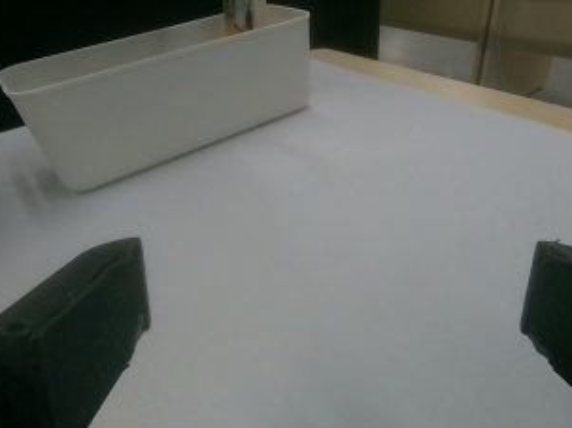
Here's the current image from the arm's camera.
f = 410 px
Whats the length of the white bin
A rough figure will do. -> around 10 in
